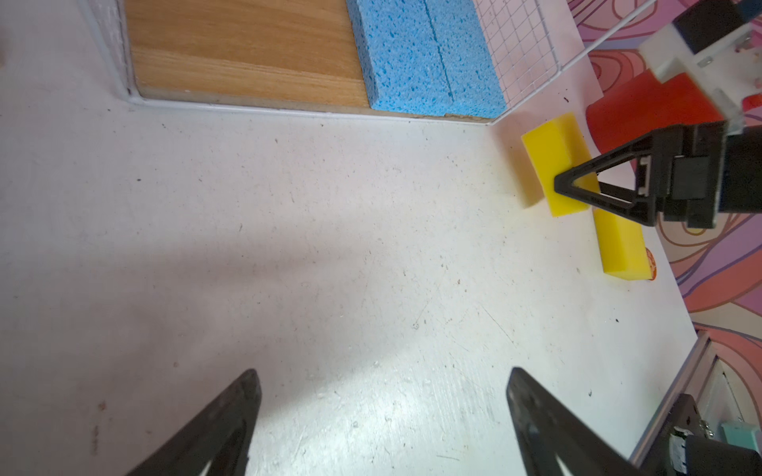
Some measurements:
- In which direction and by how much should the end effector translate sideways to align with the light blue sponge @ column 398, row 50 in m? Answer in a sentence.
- My estimate is 0.014 m right.
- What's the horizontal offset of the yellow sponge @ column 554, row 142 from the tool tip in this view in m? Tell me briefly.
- Should be 0.169 m right.
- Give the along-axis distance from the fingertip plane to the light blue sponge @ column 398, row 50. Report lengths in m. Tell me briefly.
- The light blue sponge @ column 398, row 50: 0.185 m.
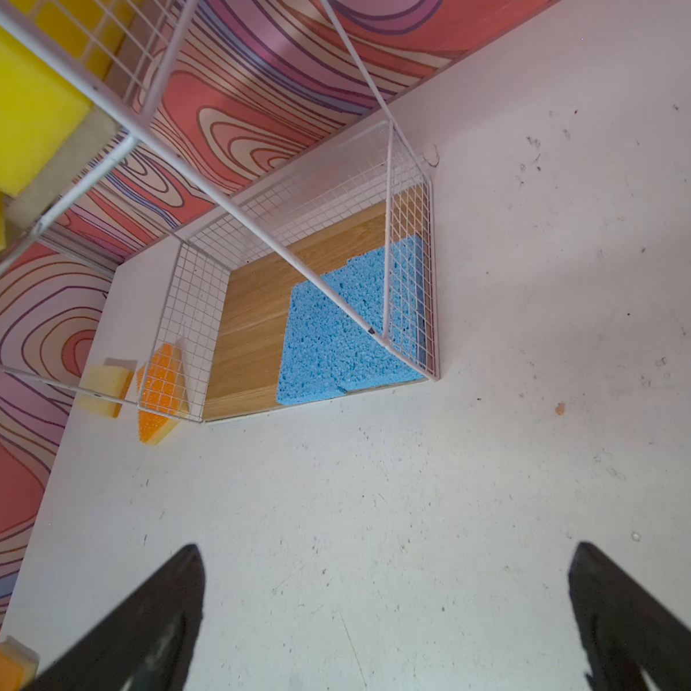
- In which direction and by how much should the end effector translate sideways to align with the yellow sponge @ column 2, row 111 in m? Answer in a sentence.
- My estimate is 0.117 m left.
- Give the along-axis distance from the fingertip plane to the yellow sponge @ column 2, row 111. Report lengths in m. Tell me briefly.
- The yellow sponge @ column 2, row 111: 0.079 m.
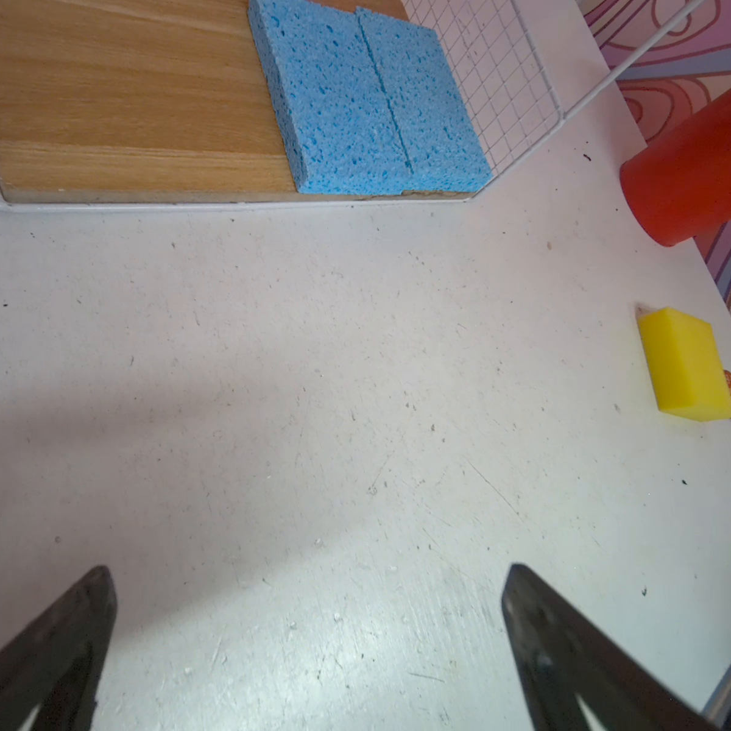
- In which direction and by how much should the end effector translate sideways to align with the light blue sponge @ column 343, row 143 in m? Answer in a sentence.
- My estimate is 0.023 m right.
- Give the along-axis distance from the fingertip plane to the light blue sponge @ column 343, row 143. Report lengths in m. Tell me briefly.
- The light blue sponge @ column 343, row 143: 0.196 m.
